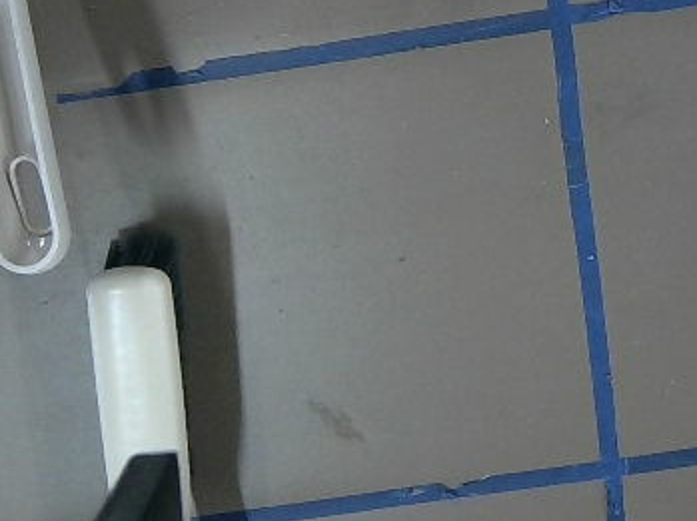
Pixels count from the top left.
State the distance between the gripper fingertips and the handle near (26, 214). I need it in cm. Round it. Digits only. 28
